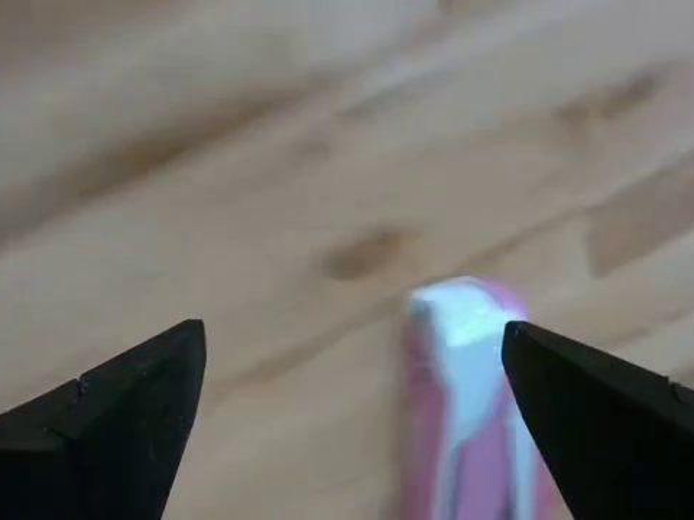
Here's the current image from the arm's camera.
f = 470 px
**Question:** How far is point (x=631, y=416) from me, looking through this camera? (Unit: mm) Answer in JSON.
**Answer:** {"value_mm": 71}

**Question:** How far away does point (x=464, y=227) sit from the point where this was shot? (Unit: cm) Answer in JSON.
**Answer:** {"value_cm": 20.6}

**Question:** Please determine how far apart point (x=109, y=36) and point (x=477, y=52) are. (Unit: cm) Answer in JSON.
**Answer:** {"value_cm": 12.9}

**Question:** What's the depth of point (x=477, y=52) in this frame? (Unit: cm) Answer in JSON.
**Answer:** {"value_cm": 17.9}

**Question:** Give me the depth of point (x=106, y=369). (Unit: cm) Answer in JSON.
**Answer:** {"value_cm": 7.2}

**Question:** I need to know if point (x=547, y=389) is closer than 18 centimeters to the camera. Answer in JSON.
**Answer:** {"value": true}

